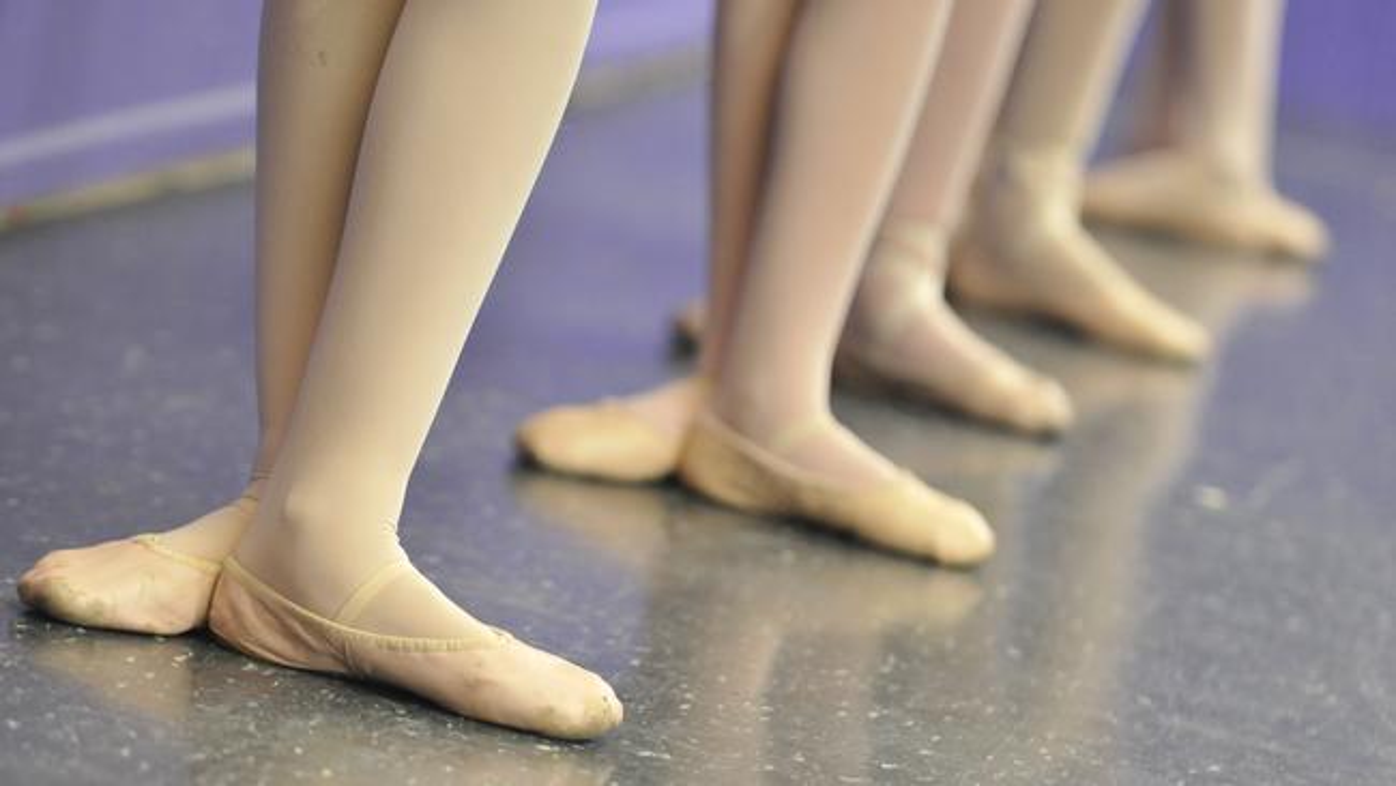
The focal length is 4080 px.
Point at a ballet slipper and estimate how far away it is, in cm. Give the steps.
Position in the image: (415, 660)
Opposite edges: (213, 600), (621, 711)
Size in pixels = sqrt((621 - 213)**2 + (711 - 600)**2) = 423 px
Real size ~ 20.0 cm
Distance = focal length * real size / size in pixels = 4080 * 20.0 / 423 = 192.9 cm
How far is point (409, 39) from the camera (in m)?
1.895
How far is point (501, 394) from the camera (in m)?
2.574
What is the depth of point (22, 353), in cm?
241.6
